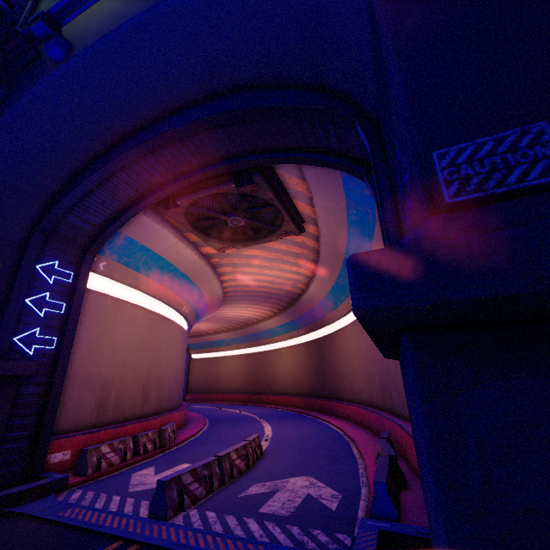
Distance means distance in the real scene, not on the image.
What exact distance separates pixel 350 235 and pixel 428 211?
39.9 ft

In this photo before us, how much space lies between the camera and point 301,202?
1411 cm

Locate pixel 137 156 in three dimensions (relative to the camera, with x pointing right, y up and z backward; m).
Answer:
(-5.13, 4.42, -10.29)

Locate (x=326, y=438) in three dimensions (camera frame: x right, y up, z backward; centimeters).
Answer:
(304, -973, -1634)

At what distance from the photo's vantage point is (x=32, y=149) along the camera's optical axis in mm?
9648

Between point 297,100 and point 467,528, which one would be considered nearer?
point 467,528

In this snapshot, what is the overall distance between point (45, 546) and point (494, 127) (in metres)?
10.8

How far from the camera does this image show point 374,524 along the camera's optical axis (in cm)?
573

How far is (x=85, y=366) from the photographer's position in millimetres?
12805

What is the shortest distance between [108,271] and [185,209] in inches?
212

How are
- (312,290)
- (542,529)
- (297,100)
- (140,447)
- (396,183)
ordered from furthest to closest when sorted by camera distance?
(312,290) → (140,447) → (297,100) → (396,183) → (542,529)

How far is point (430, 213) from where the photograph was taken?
2580mm

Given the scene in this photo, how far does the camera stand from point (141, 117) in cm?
975

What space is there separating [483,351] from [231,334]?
154ft

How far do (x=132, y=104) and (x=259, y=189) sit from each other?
206 inches

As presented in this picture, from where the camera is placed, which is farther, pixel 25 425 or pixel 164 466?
pixel 164 466

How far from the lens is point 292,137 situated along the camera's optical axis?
915cm

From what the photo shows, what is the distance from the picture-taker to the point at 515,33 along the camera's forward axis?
2.80 meters

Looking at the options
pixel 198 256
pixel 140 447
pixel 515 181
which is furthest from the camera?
pixel 198 256

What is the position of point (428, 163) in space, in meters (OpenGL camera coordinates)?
(1.51, 1.10, -2.71)

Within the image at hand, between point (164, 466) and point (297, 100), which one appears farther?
point (164, 466)

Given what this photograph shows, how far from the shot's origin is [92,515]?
7.30 metres

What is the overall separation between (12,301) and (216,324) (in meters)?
35.4
